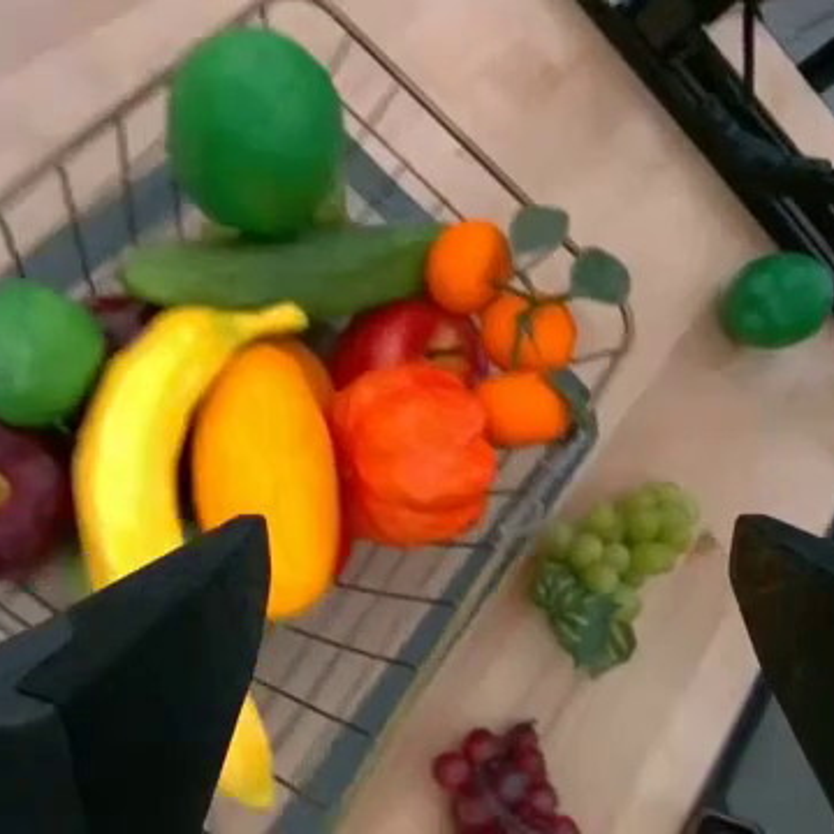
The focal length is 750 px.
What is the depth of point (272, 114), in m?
0.263
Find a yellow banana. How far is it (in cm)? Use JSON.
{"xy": [163, 369], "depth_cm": 27.0}
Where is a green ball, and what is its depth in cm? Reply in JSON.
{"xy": [255, 137], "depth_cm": 26.5}
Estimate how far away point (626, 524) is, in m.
0.431
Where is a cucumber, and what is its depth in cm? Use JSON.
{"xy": [344, 269], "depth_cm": 32.8}
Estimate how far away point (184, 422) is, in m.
0.272
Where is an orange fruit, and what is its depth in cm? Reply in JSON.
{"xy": [466, 269], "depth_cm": 33.8}
